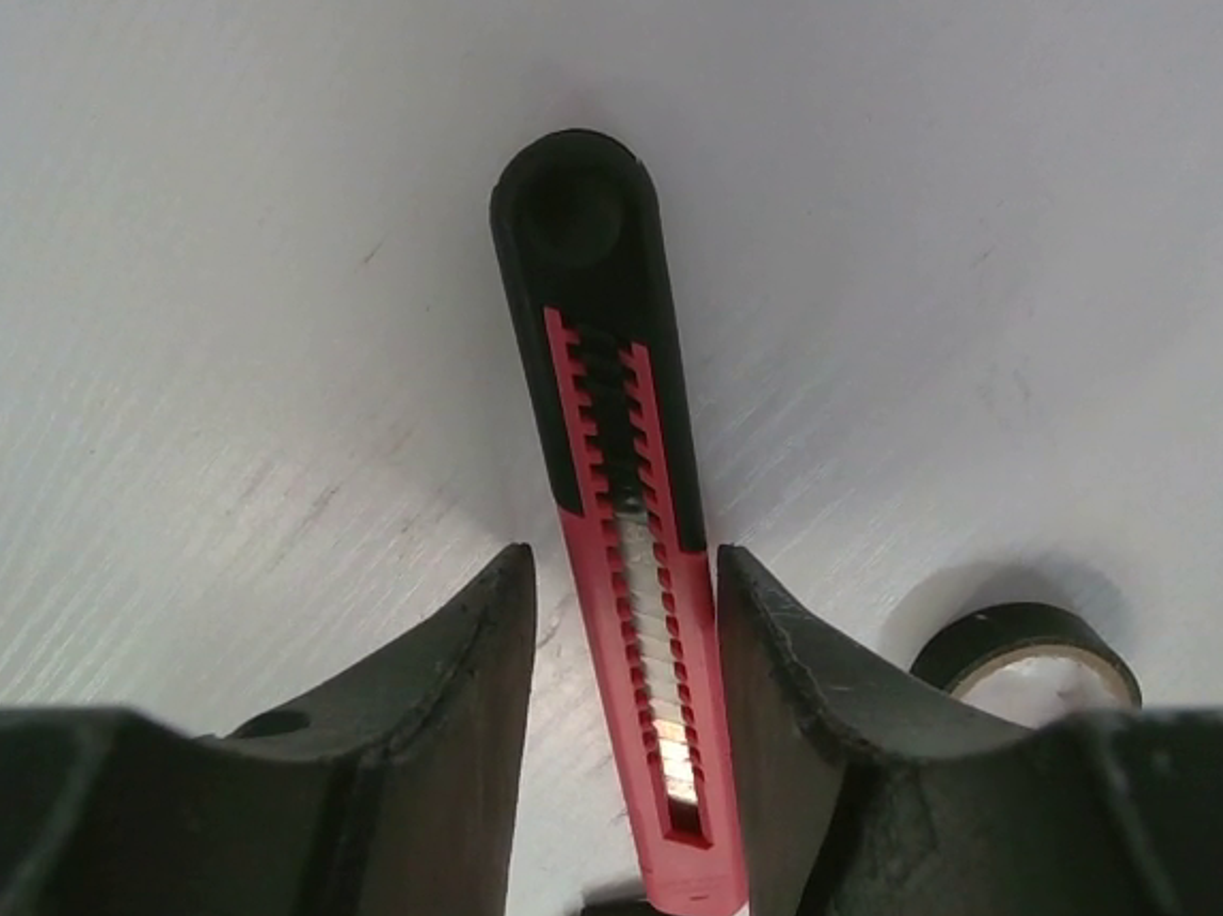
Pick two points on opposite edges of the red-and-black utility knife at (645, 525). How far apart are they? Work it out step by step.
Physical size ~ 2.3 cm
Edge pixels: (566, 539), (701, 516)
Size in pixels = sqrt((701 - 566)**2 + (539 - 516)**2) = 137 px
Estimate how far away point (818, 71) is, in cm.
12.7
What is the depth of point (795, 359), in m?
0.143
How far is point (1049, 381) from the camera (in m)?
0.146
